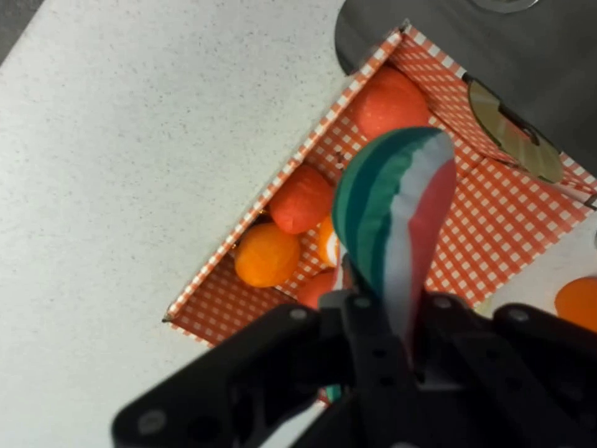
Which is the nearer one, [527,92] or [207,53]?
[207,53]

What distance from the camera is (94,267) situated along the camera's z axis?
1.431 feet

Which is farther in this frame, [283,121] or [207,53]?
[283,121]

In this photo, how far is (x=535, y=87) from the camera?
367 millimetres

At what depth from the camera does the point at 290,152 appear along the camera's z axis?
386 millimetres

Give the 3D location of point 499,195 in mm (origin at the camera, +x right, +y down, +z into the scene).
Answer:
(156, -22, 358)

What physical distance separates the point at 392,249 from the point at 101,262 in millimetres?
371

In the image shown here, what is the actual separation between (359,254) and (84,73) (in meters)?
0.305

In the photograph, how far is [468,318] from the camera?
0.122 metres

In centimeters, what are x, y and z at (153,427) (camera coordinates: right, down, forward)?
(-2.7, 3.7, 8.3)

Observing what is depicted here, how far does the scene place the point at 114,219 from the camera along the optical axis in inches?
16.22

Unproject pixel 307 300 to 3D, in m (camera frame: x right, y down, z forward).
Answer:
(0.008, 0.067, 0.401)

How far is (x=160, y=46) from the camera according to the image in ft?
1.121

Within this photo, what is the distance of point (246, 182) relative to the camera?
39.8 cm

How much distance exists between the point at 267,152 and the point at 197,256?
126 millimetres

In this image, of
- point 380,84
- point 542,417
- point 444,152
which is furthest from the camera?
point 380,84

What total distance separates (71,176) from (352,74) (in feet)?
0.824

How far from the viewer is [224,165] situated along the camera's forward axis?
39.0cm

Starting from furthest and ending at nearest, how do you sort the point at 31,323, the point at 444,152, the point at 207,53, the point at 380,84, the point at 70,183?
the point at 31,323
the point at 70,183
the point at 207,53
the point at 380,84
the point at 444,152

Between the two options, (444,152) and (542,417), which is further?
(444,152)

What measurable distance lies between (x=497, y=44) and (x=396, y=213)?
28.1cm

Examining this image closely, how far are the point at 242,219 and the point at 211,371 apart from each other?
210 millimetres

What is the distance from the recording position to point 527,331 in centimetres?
11.4
